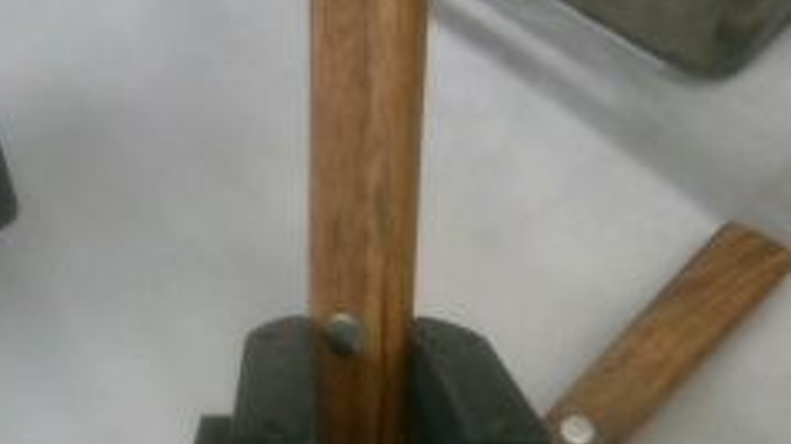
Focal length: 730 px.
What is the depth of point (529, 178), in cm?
18.4
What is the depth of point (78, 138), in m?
0.237
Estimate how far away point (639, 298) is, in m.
0.164
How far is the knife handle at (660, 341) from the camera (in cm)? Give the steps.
True size ~ 1.5 cm
Edges: (635, 318), (691, 370)
Apparent size = sqrt((691 - 635)**2 + (370 - 318)**2) = 76 px
Depth = focal length * true size / apparent size = 730 * 1.5 / 76 = 14.4 cm
